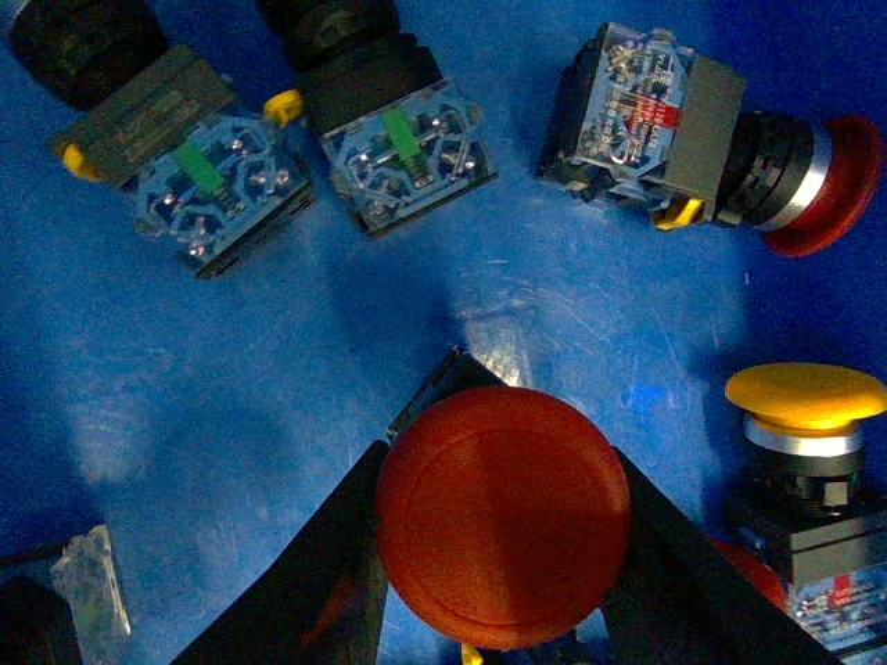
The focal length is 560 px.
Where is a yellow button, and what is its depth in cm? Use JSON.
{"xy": [793, 395], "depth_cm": 14.5}
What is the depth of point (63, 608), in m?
0.125
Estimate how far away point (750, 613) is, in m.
0.062
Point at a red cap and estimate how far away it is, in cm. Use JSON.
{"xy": [503, 492], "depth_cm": 7.7}
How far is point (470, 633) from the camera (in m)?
0.078
